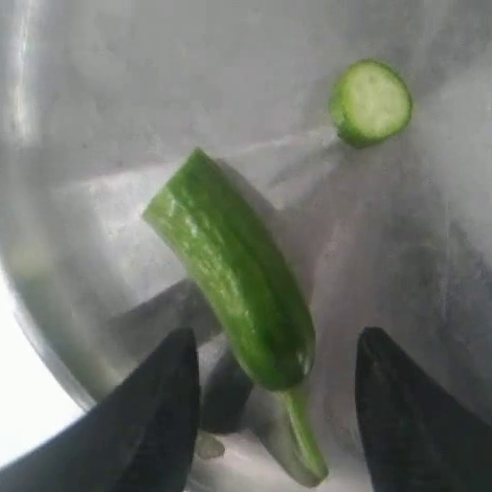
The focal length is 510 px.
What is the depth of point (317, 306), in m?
0.168
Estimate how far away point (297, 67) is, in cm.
17.4
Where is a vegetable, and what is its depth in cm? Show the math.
Pixel: (372, 102)
Opposite edges: (352, 65), (385, 139)
Span in the image = √((385 − 352)² + (139 − 65)²) = 81 px
Physical span ≈ 2.4 cm
Depth = focal length × physical span / span in the image = 510 × 2.4 / 81 = 15.1 cm
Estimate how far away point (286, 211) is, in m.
0.169
